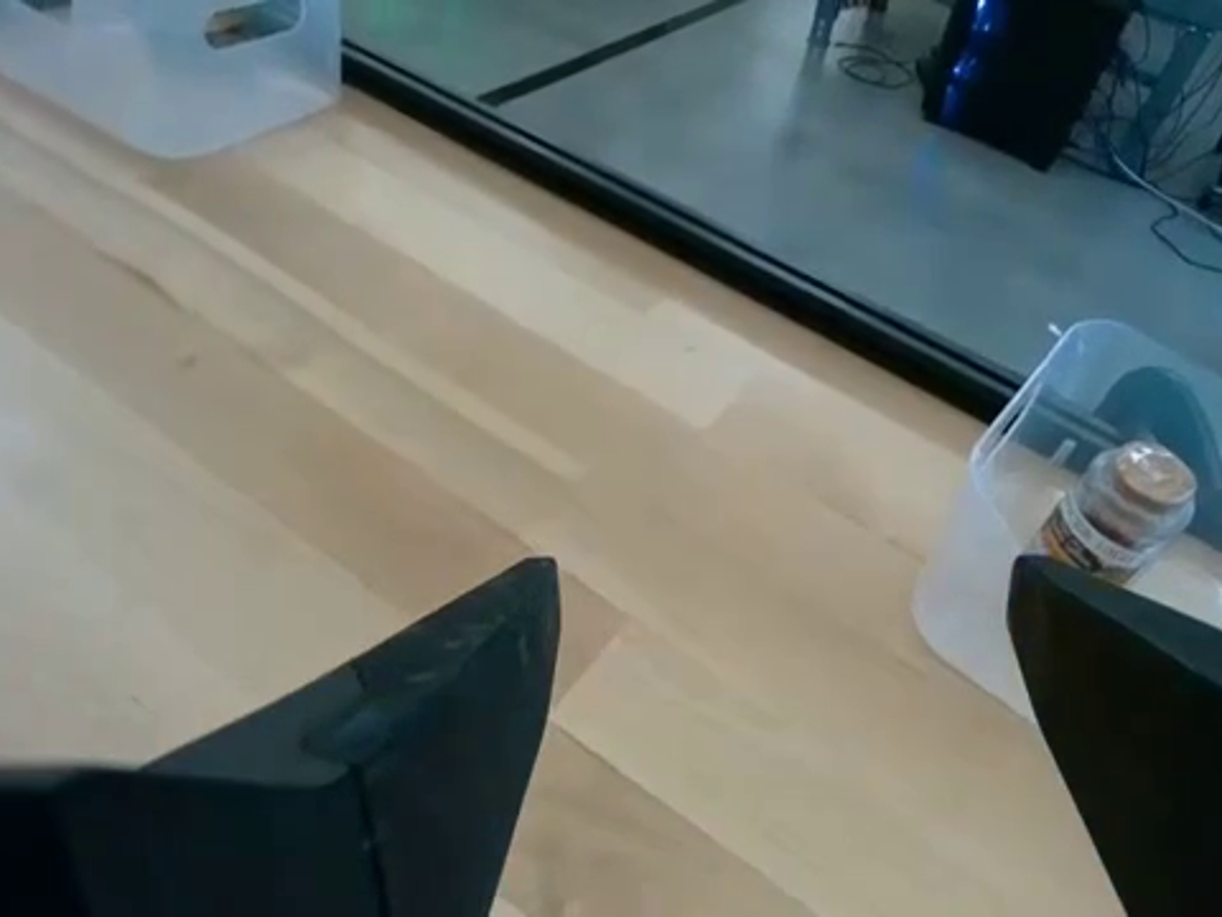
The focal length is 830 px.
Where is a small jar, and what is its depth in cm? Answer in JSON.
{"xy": [1121, 513], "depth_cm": 30.3}
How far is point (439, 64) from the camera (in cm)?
239.4
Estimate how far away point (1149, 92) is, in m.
2.889
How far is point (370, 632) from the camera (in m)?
0.272
